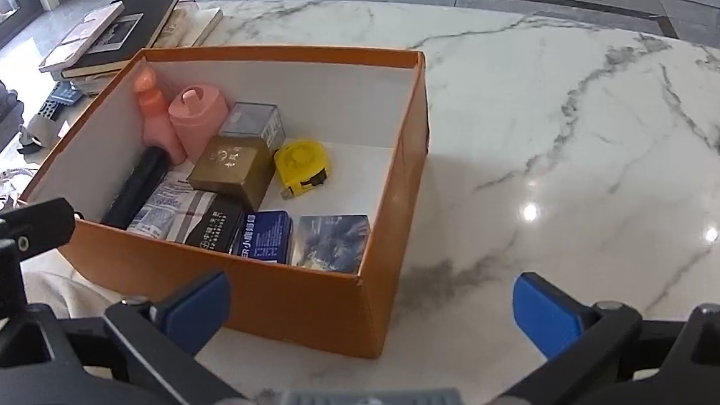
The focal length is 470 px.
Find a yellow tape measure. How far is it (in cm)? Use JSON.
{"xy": [303, 160], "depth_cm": 42.1}
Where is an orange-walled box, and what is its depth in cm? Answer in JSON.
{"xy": [358, 101], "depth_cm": 41.5}
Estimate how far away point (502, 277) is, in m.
0.35
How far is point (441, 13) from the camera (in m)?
0.64
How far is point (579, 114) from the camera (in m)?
0.47
